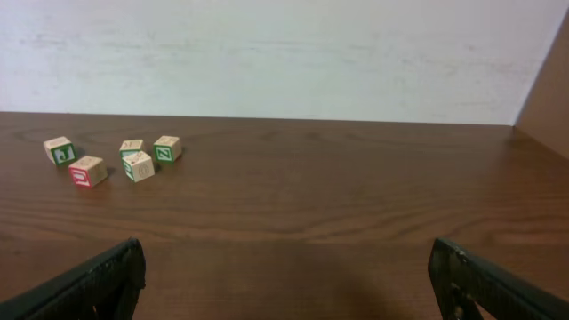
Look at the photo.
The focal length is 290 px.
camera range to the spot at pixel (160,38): 52.1 cm
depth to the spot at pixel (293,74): 57.8 cm
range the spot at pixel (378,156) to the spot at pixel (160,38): 44.3 cm
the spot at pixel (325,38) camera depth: 54.8 cm
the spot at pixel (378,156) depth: 49.5 cm
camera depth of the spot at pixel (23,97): 57.6 cm
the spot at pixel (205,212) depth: 36.1 cm
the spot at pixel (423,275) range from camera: 29.1 cm
